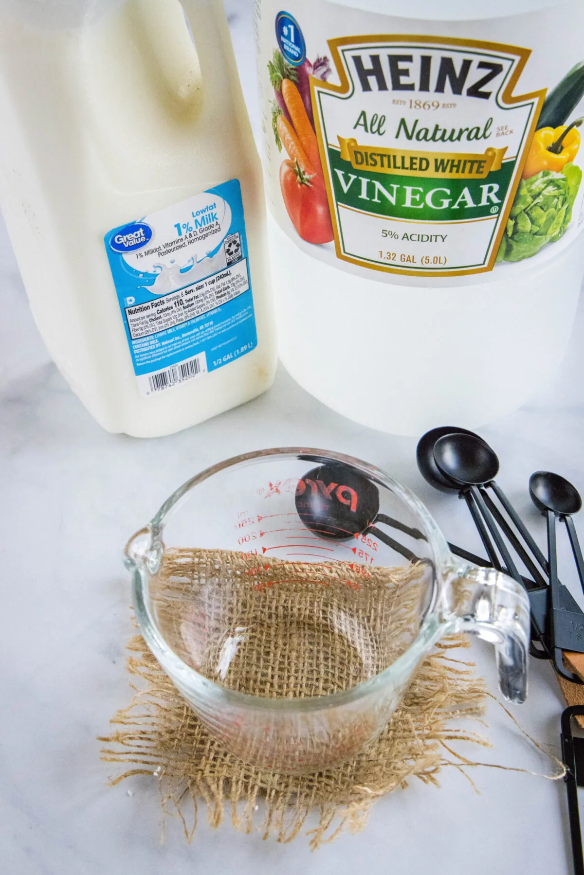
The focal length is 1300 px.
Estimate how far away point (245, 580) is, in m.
0.46
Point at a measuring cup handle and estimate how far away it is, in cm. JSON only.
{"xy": [494, 621], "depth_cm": 38.2}
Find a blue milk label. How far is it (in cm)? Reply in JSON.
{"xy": [185, 288], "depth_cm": 48.6}
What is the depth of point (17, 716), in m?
0.44
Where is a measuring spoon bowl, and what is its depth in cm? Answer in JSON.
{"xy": [431, 461], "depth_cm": 49.8}
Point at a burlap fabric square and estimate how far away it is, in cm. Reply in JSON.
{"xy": [292, 796], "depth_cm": 41.4}
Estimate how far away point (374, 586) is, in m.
0.45
